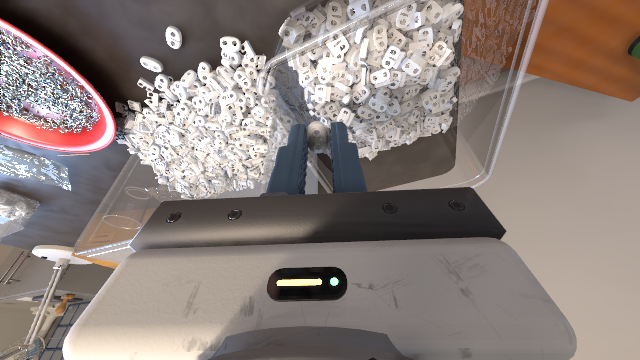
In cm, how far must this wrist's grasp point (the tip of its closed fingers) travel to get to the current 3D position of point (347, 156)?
4.9

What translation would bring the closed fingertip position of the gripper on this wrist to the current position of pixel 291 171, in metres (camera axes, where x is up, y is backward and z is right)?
(-0.027, 0.049, -0.013)

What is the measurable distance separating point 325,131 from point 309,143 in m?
0.014

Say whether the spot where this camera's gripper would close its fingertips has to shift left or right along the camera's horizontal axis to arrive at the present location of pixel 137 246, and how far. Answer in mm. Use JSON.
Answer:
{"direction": "left", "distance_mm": 54}

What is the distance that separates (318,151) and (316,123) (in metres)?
0.021

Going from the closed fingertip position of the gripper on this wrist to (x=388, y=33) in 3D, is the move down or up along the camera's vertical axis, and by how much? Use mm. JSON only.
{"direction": "up", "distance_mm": 112}

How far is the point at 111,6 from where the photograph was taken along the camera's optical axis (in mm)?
232

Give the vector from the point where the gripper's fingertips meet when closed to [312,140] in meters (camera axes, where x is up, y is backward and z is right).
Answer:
(-0.004, 0.005, -0.004)

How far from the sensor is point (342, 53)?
8.47 inches

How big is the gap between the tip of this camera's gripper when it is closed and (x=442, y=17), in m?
0.174

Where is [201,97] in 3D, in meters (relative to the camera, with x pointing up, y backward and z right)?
(0.107, -0.293, -0.154)

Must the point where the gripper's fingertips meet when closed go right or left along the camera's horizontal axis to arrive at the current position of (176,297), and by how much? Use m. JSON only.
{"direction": "left", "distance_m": 0.033}

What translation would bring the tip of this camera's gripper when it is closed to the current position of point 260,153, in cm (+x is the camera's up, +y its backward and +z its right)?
(1.1, -19.8, -9.4)

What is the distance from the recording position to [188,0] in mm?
229

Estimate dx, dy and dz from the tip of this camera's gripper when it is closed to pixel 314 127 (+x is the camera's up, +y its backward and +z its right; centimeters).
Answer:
(0.3, 1.1, -0.3)

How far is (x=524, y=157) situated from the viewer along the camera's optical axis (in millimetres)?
825

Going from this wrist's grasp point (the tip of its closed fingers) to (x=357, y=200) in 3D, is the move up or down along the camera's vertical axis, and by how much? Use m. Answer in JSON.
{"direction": "down", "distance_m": 0.038}

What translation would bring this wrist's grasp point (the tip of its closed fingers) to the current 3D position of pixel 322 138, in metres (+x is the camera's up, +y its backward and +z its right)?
(-0.003, 0.006, 0.003)

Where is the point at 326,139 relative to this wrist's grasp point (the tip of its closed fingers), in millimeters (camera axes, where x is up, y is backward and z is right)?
(-4, 5, 5)

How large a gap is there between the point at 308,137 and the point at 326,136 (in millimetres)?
12
